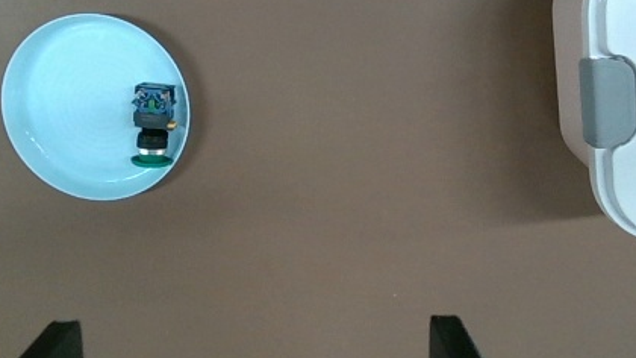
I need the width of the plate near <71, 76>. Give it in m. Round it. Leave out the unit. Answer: 0.18
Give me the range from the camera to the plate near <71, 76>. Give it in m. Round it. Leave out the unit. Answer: 0.58
